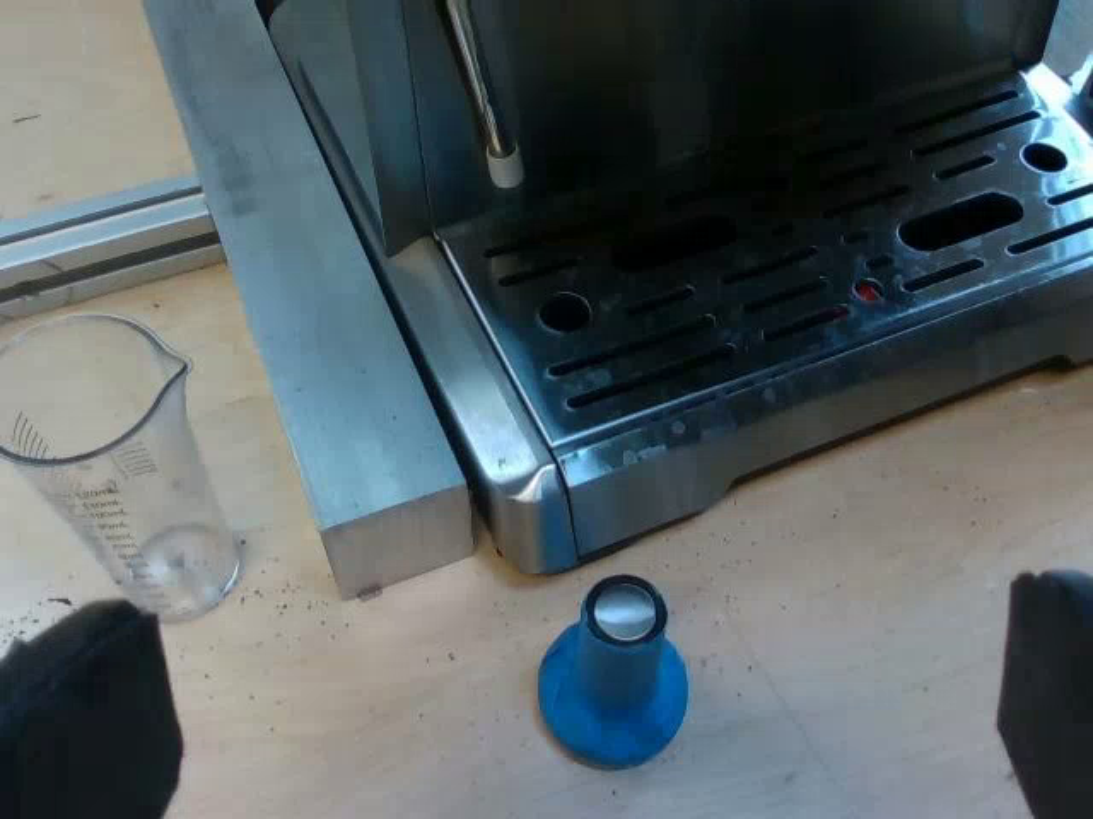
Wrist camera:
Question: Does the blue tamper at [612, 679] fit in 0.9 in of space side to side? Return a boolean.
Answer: false

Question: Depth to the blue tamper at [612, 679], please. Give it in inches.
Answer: 12.2 in

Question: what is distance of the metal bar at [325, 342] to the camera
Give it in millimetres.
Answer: 375 mm

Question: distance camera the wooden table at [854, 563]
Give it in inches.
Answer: 15.3 in

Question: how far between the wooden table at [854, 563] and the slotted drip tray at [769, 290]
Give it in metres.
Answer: 0.108 m

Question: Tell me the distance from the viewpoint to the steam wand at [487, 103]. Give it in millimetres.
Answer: 360 mm

